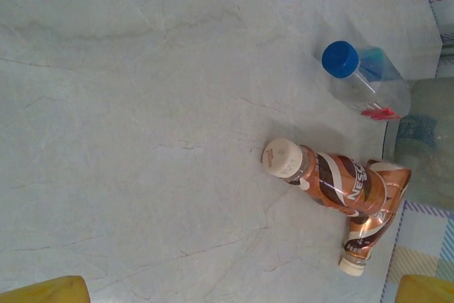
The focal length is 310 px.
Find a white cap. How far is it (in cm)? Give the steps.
Position in the image: (283, 155)
Endpoints: (264, 149), (300, 167)
Span in pixels = sqrt((300 - 264)^2 + (167 - 149)^2) = 40 px
Physical span ≈ 3.4 cm
Depth = focal length * physical span / span in pixels = 310 * 3.4 / 40 = 26.4 cm
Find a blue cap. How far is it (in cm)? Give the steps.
Position in the image: (341, 58)
Endpoints: (327, 46), (352, 71)
Span in pixels = sqrt((352 - 327)^2 + (71 - 46)^2) = 35 px
Physical span ≈ 3.3 cm
Depth = focal length * physical span / span in pixels = 310 * 3.3 / 35 = 29.2 cm
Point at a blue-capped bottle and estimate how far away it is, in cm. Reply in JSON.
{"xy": [368, 84], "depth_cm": 30.6}
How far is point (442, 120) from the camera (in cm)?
44.1
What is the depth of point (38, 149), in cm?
14.9
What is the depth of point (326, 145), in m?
0.357
